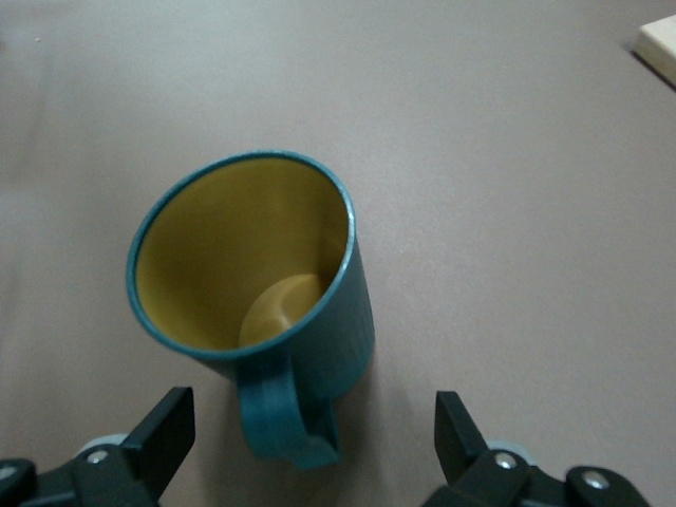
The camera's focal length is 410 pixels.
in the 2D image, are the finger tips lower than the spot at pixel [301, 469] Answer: No.
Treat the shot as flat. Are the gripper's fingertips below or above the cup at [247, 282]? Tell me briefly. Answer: The gripper's fingertips appear below the cup at [247, 282] in the shot.
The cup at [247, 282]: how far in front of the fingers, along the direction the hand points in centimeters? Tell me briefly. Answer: 5.0 cm in the pointing direction.
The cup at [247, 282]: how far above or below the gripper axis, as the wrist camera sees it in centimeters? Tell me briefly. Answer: Looks like 4.5 cm up.
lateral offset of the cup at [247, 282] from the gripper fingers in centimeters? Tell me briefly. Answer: Estimate: 3.8 cm to the left.
